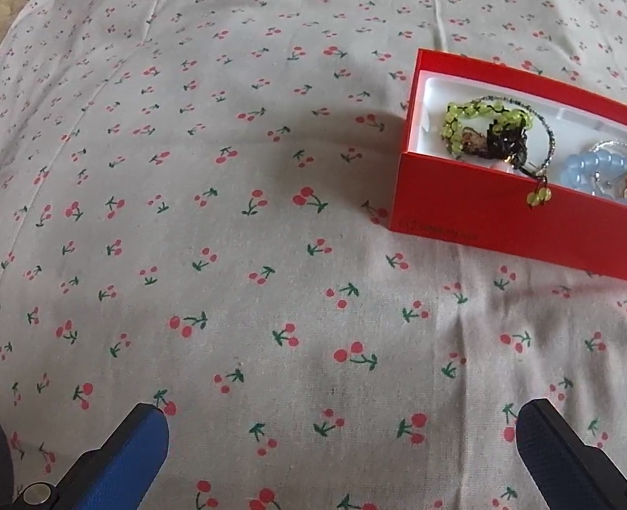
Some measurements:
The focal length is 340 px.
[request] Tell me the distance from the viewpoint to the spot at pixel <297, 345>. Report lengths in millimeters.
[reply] 182 millimeters
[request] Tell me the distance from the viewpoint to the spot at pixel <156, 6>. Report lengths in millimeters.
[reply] 385 millimeters
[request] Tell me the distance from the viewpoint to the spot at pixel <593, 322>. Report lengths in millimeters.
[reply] 175 millimeters
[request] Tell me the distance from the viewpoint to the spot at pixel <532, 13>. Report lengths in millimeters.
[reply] 314 millimeters
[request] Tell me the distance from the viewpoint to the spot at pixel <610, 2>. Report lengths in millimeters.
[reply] 315 millimeters
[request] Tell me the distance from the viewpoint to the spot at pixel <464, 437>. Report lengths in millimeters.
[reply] 153 millimeters
